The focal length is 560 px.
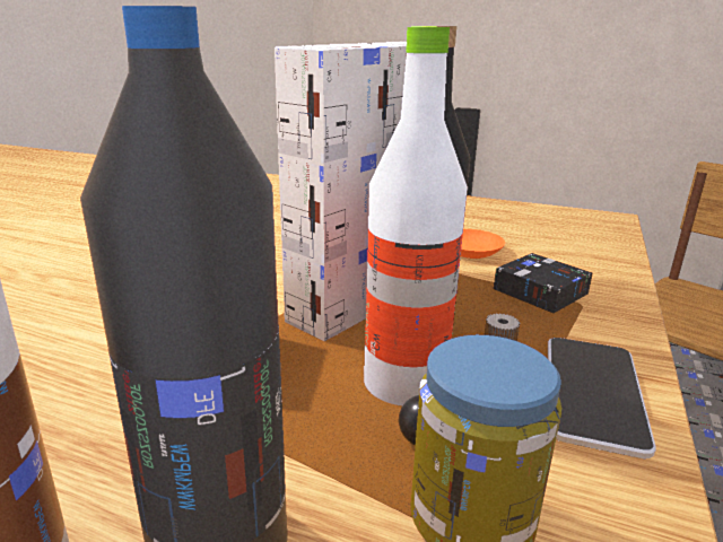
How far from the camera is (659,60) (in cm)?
248.7

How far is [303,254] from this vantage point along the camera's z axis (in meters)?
0.56

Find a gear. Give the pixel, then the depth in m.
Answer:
(502, 326), 0.581 m

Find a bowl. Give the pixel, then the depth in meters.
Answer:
(480, 243), 0.839 meters

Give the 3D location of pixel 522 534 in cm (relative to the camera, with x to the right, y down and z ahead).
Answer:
(9.5, 15.6, 33.8)

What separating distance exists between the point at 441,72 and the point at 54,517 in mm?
371

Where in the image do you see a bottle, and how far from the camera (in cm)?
(189, 295), 23.9 cm

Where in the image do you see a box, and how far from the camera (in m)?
(542, 281), 0.661 m

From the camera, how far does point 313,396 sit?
0.50 metres

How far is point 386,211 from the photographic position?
0.43 meters

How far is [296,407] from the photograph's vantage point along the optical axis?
0.48 metres

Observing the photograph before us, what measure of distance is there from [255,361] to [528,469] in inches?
6.38

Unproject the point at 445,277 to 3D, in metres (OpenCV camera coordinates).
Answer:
(0.066, 0.005, 0.448)

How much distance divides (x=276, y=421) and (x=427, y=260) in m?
0.18

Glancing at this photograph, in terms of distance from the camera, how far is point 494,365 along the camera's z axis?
1.088 ft

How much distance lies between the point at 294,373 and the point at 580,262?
18.34 inches

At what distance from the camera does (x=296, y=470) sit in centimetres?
41.6

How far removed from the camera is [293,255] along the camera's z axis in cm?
57.3
